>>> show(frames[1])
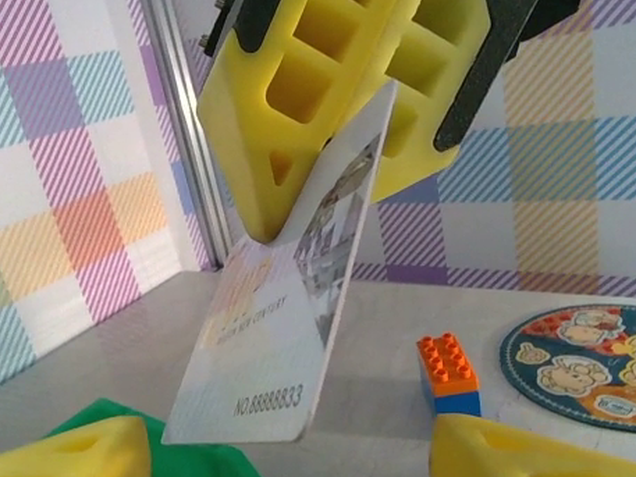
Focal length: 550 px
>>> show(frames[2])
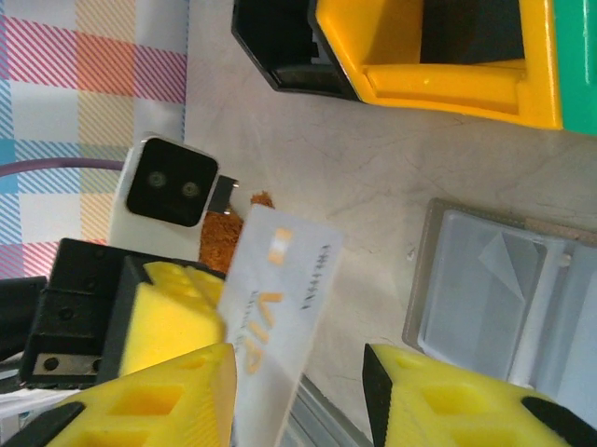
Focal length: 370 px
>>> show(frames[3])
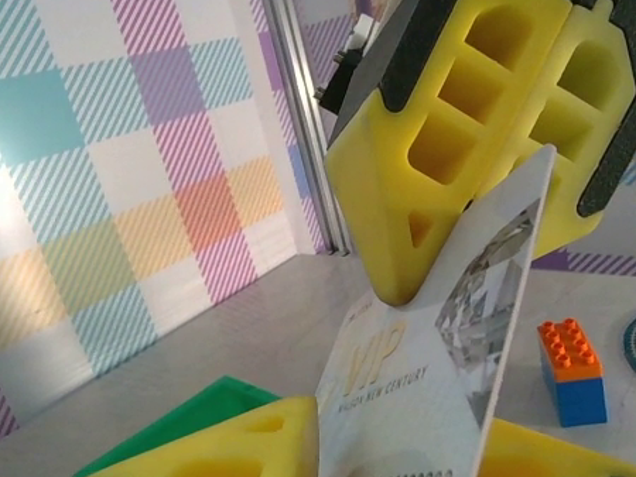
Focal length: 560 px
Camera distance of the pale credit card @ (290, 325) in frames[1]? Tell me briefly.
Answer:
Estimated at 77 mm.
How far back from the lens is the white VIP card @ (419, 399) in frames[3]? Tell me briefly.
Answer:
Depth: 78 mm.
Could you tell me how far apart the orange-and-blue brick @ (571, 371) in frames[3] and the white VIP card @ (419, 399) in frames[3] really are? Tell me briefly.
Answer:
345 mm or so.
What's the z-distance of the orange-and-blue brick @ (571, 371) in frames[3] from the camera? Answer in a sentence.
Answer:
Its depth is about 374 mm.
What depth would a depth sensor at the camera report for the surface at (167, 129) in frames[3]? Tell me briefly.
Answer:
724 mm, roughly.
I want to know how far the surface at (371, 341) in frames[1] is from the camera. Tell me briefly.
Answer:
Looks like 553 mm.
